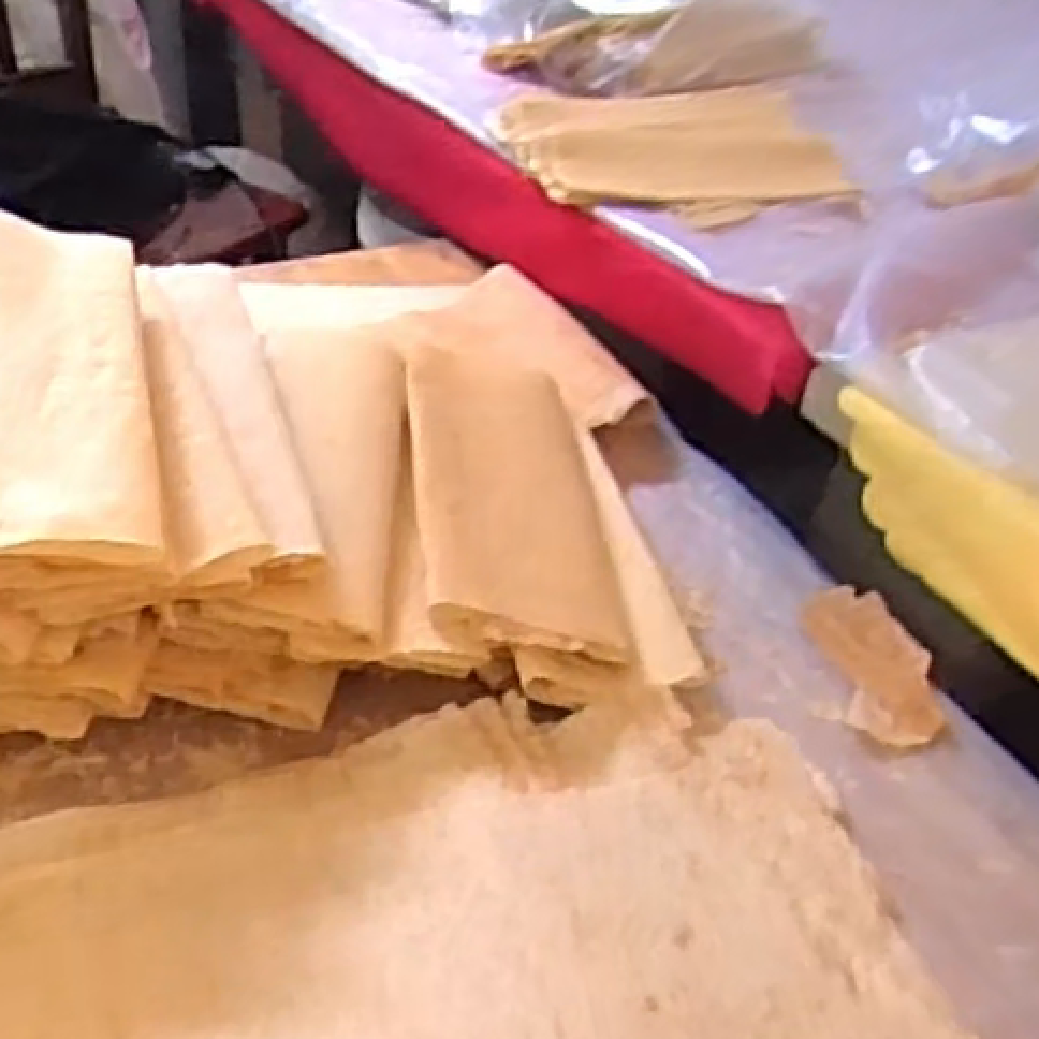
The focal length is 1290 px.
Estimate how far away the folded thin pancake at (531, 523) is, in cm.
82.2
